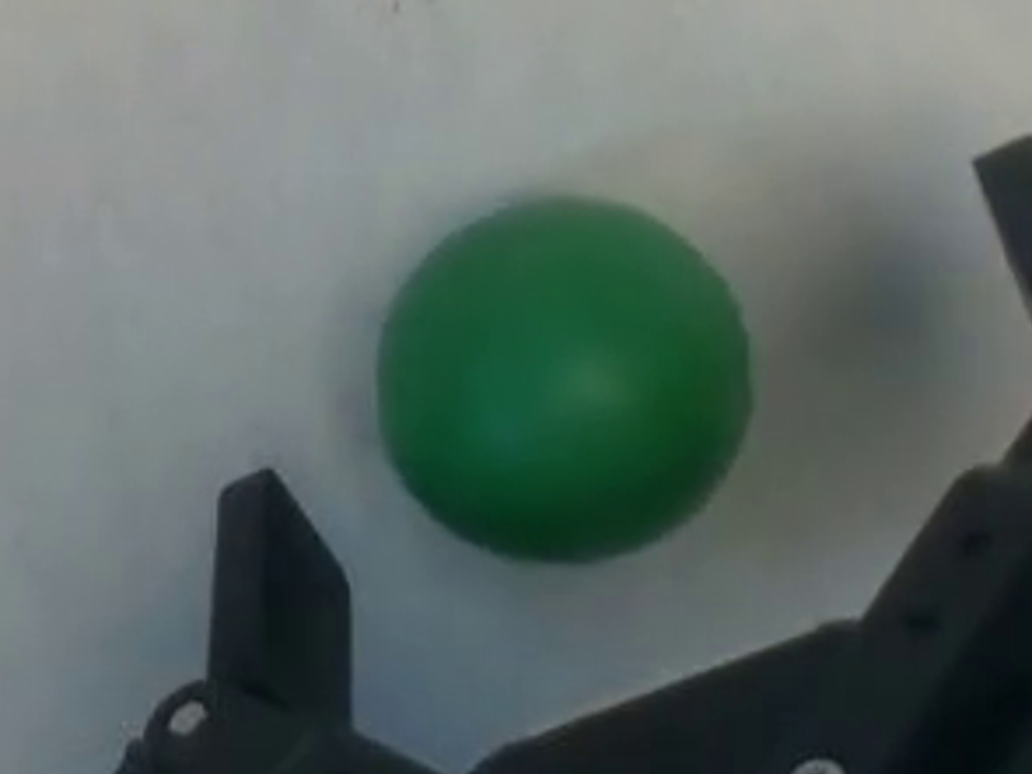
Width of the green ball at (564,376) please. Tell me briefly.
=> For the green ball at (564,376), the width is 4.3 centimetres.
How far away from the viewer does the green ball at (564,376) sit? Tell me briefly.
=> Looking through the camera, the green ball at (564,376) is about 23.4 centimetres away.
